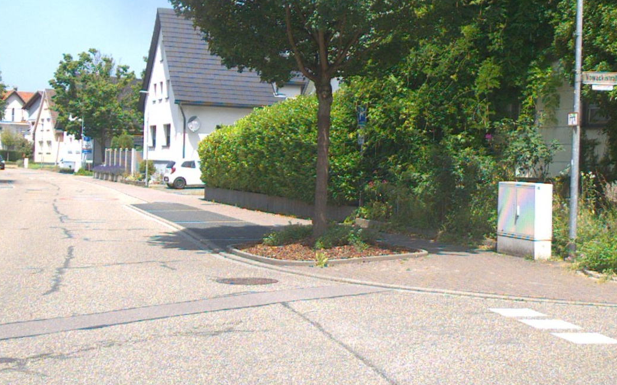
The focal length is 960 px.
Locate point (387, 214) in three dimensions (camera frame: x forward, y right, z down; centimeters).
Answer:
(2300, 191, 51)

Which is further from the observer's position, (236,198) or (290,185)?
(236,198)

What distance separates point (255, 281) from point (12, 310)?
3431 millimetres

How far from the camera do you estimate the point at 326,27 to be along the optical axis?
1582cm

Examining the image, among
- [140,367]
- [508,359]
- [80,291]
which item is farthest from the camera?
[80,291]

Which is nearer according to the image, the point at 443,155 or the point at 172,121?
the point at 443,155

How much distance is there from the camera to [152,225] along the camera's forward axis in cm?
2266

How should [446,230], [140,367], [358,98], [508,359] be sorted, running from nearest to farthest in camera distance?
1. [140,367]
2. [508,359]
3. [446,230]
4. [358,98]

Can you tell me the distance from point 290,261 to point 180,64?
40552 mm

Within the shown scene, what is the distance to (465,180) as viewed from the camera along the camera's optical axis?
18.8m

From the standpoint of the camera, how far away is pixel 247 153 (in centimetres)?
3002

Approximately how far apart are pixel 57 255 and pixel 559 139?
34.1 ft

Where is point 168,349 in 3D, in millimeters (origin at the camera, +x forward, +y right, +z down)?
(7722, -1121, 1205)

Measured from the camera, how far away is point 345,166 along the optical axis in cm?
2334

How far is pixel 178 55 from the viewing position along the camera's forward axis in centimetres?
5369

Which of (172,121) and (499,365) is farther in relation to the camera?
(172,121)

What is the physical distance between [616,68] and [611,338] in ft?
26.3

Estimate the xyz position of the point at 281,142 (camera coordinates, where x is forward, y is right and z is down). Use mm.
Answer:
(26826, -772, -1357)

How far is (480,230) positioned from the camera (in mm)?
17787

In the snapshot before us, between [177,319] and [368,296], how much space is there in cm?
266

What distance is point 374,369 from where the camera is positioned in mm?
7096

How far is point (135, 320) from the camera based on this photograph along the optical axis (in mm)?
9247

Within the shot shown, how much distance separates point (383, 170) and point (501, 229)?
7171 millimetres
